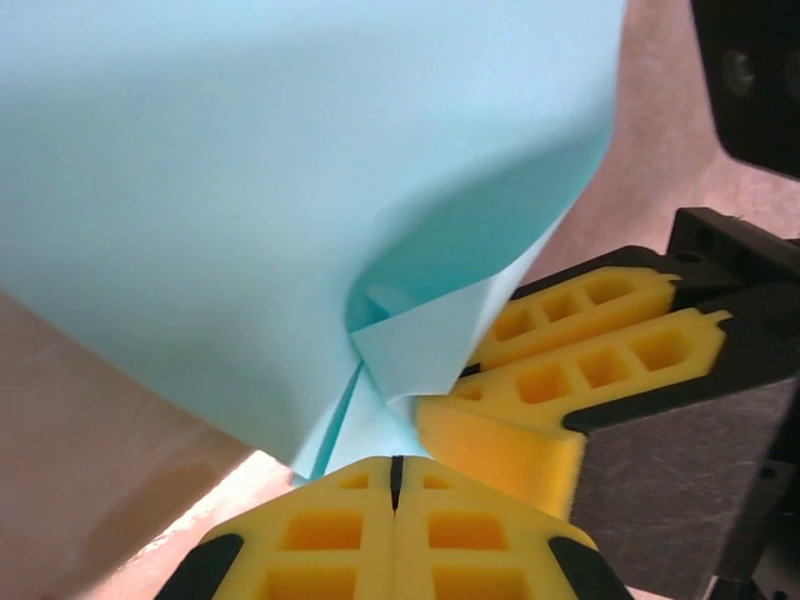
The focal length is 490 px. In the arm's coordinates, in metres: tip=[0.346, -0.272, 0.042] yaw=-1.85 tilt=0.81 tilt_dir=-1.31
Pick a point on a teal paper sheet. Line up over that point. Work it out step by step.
Teal paper sheet: pixel (281, 206)
Going straight down, the gripper lands at: (319, 446)
Offset right in the image ≈ -0.009 m
Offset up in the image ≈ 0.054 m
Image right, in the arm's axes = (cos(yaw), sin(yaw)) = (cos(-1.85), sin(-1.85)) = (-0.276, -0.961)
Image up, in the arm's axes = (-sin(yaw), cos(yaw)) = (0.961, -0.276)
Move = offset right · image right + offset up · image up = -0.009 · (-0.276, -0.961) + 0.054 · (0.961, -0.276) = (0.054, -0.006) m
Goal = tip + move = (0.346, -0.272) + (0.054, -0.006) = (0.400, -0.278) m
Length of the move = √(0.054² + (-0.006)²) = 0.054 m
Lined up to begin with (within 0.02 m)? 0.054 ≥ 0.02, so no
